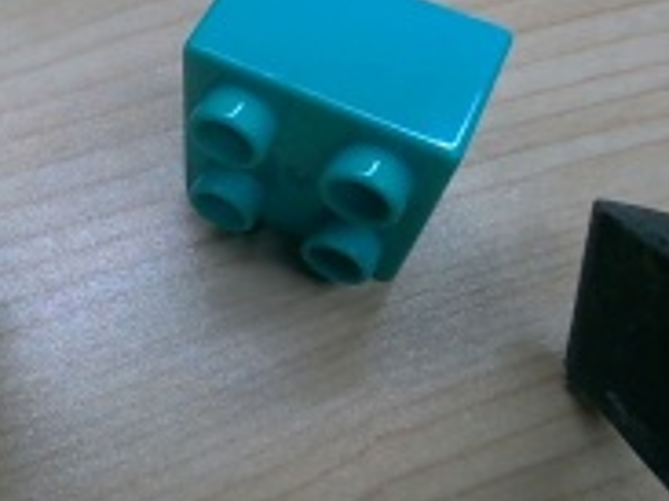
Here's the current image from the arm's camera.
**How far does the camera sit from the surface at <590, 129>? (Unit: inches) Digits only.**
5.1

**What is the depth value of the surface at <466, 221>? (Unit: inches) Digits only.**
4.6

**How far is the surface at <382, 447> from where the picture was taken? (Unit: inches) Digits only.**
4.0

